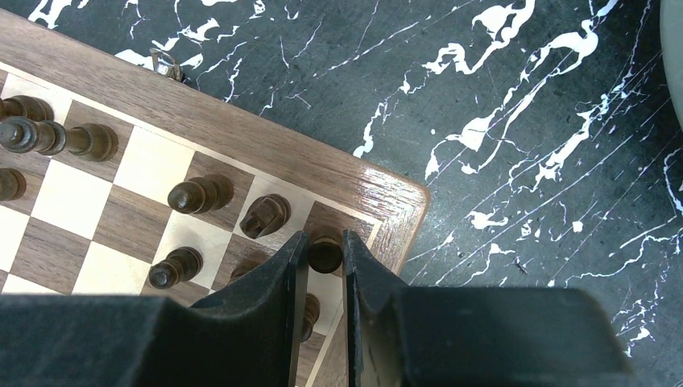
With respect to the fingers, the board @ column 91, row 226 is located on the left.
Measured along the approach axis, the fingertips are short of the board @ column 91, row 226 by 1.5 cm.
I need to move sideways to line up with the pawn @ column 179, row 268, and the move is 6.2 cm left.
